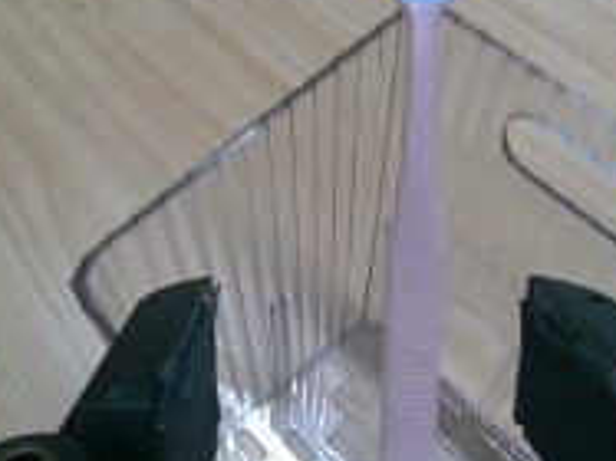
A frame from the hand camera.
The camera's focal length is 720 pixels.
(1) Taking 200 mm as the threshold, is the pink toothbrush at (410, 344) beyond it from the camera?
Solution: No.
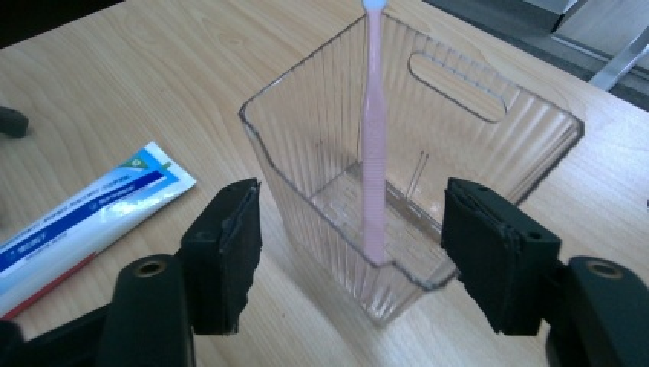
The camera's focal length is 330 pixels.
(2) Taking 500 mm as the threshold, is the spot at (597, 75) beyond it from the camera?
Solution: Yes.
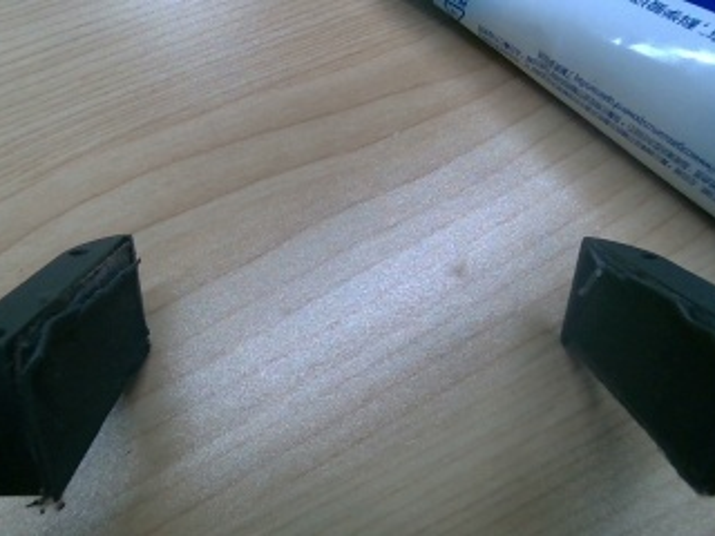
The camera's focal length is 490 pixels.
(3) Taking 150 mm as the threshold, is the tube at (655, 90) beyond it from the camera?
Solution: No.
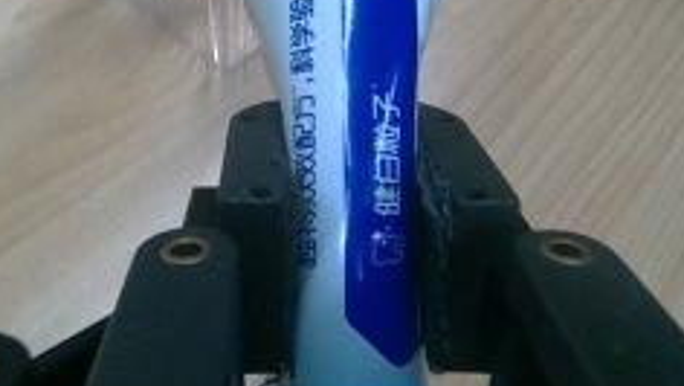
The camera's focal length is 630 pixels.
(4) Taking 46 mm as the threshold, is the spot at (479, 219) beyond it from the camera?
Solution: Yes.
